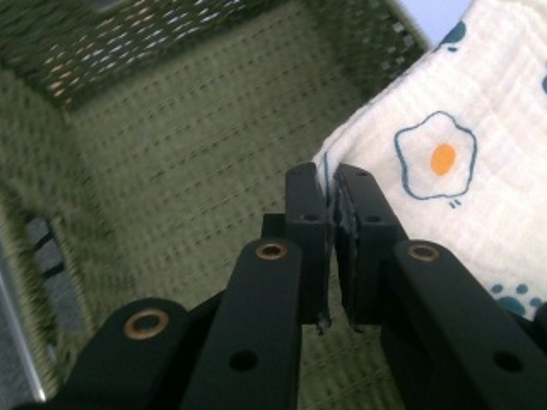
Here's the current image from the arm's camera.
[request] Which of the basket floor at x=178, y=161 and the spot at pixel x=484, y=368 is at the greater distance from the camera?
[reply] The more distant is the basket floor at x=178, y=161.
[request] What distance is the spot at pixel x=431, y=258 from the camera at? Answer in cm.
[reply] It's about 7.1 cm away.
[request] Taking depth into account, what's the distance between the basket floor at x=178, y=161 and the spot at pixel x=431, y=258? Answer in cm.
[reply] Straight line: 29.0 cm.
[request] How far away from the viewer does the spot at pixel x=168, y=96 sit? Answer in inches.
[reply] Roughly 13.8 in from the viewpoint.
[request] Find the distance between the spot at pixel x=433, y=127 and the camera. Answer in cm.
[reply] Around 13.5 cm.
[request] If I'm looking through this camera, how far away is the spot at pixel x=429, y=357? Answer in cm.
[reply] Approximately 6.0 cm.
